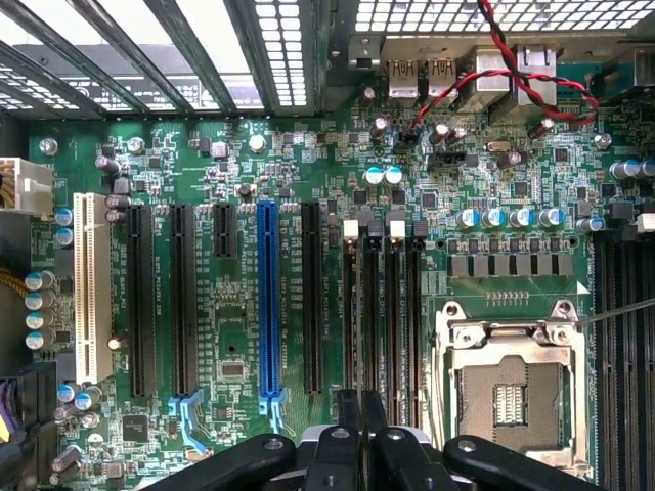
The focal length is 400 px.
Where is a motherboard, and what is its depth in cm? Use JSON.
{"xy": [249, 268], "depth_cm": 19.5}
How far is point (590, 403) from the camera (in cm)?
19.7
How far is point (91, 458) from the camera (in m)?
0.19
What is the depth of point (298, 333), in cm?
19.4
